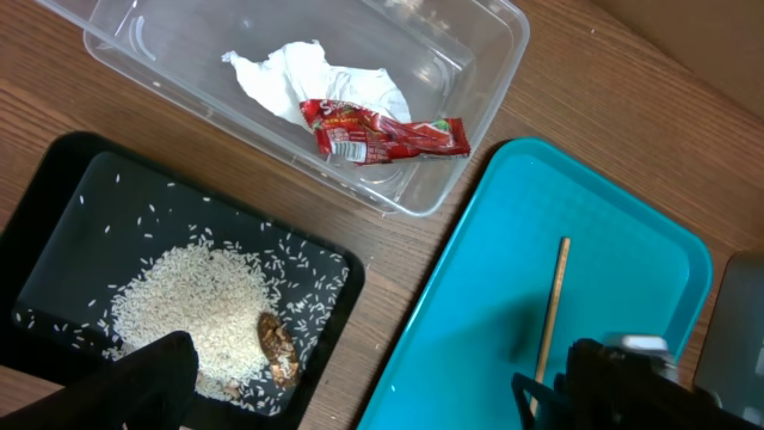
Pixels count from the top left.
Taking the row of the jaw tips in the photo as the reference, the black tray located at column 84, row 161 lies above it.
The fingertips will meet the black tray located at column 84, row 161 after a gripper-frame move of 10.1 inches left, 1.2 inches down and 9.6 inches forward.
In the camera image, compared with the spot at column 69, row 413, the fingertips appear higher.
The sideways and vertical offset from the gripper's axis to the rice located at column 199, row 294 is 6.5 inches left and 5.6 inches down.
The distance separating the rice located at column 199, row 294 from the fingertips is 11.9 inches.
